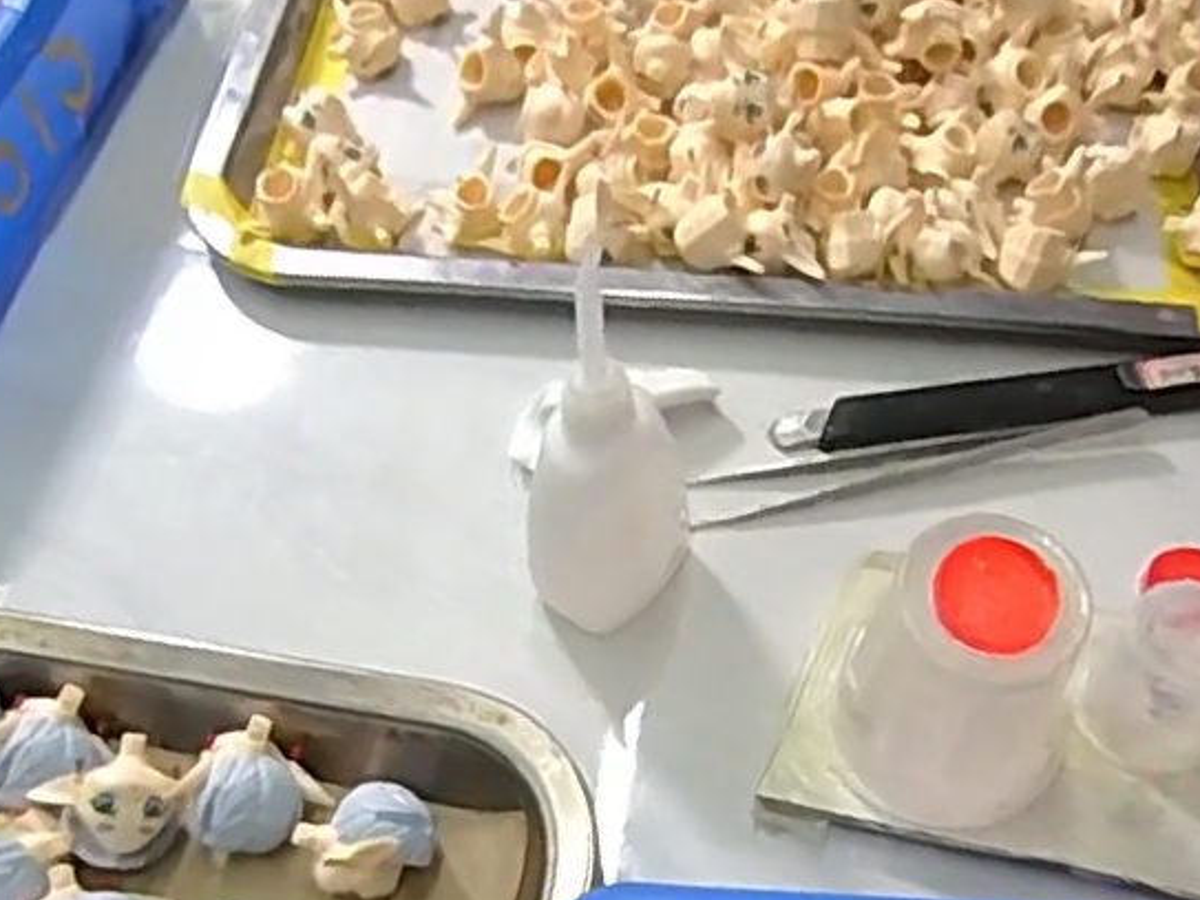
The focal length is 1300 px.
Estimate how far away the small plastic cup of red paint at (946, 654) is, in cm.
29.3
